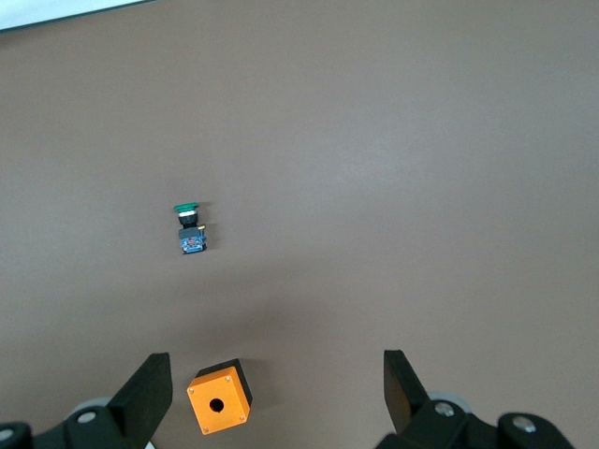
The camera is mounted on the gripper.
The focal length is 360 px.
[request] Does pointing the jaws straight at the orange box seen at 219,393 require an upward or a downward shift in the gripper camera image?
[reply] Down.
[request] Forward distance along the approach axis, fingertips to the orange box seen at 219,393? Report lengths in centimeters.
[reply] 35.4 centimetres.
[request] What lateral correction lines the TCP up with the orange box seen at 219,393? Report lengths in centimeters.
[reply] Left 11.0 centimetres.
